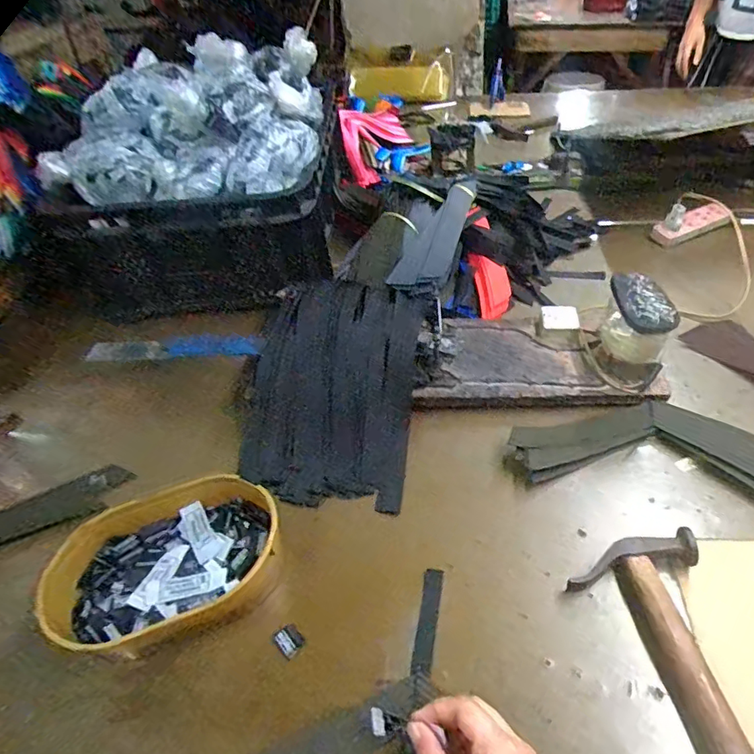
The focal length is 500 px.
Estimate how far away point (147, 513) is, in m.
0.43
